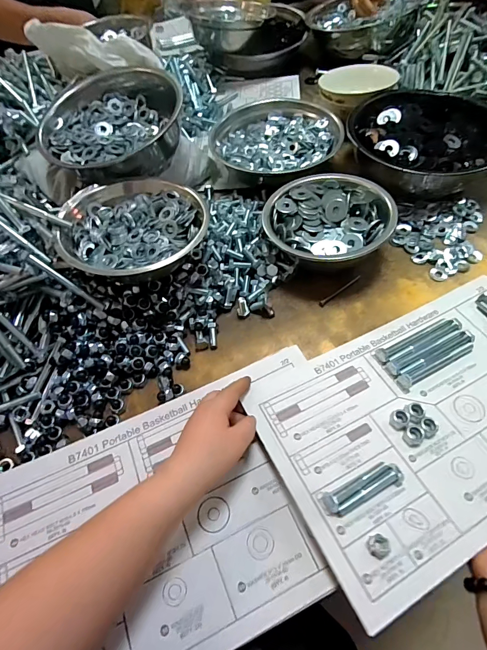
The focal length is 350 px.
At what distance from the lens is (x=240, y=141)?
63.1cm

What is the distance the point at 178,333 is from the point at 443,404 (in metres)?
0.320

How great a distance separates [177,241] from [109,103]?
0.316 m

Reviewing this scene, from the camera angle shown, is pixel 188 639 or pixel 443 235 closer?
pixel 188 639

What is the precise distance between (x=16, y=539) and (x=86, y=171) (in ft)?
1.483

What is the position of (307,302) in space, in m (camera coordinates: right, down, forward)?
(0.088, -0.031, 0.481)

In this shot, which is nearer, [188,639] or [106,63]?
[188,639]

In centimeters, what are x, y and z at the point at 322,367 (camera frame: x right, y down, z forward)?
(9.3, 5.0, 40.9)

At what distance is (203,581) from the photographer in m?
0.309

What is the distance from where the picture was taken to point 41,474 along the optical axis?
1.199ft

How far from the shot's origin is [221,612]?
29.6 cm

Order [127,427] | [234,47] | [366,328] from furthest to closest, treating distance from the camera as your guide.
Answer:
[234,47]
[366,328]
[127,427]

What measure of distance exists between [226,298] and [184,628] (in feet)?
1.128

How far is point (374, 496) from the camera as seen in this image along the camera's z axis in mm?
327

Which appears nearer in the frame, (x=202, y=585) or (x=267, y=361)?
(x=202, y=585)

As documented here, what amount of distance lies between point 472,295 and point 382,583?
35.9 centimetres

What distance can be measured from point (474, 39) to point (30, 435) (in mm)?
996

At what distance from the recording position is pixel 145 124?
0.557 m

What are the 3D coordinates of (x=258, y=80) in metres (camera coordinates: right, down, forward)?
(0.036, -0.577, 0.824)

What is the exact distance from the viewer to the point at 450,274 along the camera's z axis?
48.6 cm

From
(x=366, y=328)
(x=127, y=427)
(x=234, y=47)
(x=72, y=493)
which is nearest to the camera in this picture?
(x=72, y=493)

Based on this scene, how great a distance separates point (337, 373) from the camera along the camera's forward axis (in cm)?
40.4

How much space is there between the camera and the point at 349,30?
807mm
